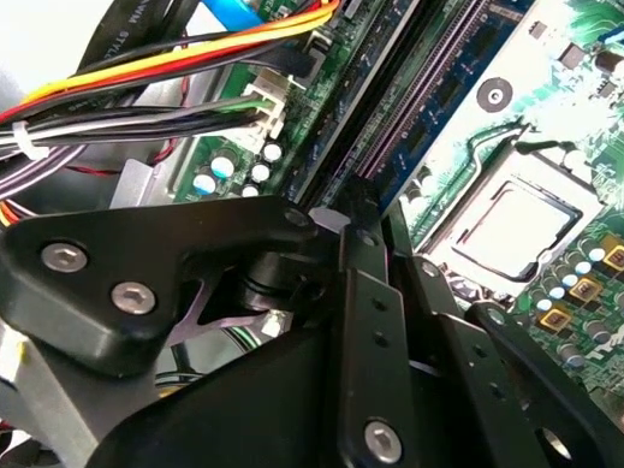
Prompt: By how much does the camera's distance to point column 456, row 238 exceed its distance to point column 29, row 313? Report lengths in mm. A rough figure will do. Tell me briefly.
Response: Close to 112 mm.

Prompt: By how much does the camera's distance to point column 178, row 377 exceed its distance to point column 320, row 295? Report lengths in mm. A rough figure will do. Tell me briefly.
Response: Close to 138 mm.

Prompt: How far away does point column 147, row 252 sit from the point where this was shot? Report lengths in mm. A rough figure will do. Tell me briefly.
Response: 82 mm, roughly.

